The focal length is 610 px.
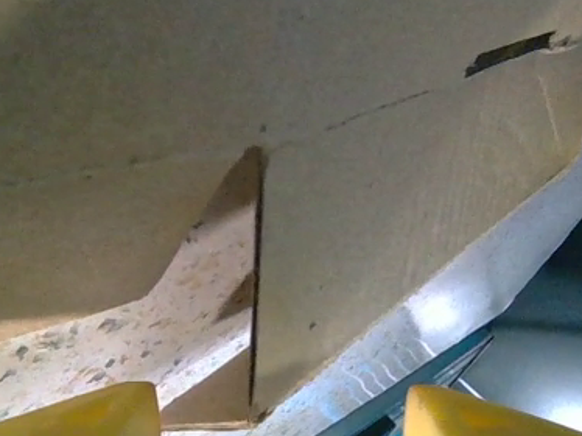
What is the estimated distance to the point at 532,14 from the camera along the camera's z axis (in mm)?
141

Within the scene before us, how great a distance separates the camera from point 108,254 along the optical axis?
8.7cm

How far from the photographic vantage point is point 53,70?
0.061 metres

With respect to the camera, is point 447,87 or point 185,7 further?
point 447,87

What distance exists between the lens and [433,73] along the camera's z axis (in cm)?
12.3

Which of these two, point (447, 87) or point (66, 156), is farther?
point (447, 87)

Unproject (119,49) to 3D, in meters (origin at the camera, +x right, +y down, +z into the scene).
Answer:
(-0.019, -0.018, 0.065)

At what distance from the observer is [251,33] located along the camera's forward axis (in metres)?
0.078

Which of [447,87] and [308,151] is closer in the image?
[308,151]

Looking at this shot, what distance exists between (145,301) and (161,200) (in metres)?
0.024

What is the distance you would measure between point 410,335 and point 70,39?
26.2 cm

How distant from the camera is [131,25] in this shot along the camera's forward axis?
64mm

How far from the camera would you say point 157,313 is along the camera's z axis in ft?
0.358

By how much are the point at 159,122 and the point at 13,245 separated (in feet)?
0.077

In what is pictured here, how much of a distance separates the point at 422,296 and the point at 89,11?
0.222 meters

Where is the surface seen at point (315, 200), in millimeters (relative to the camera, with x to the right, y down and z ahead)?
(4, -3, 114)

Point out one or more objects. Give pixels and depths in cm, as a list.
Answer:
- paper box [241, 8]: 7.4 cm

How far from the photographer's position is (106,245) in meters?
0.085
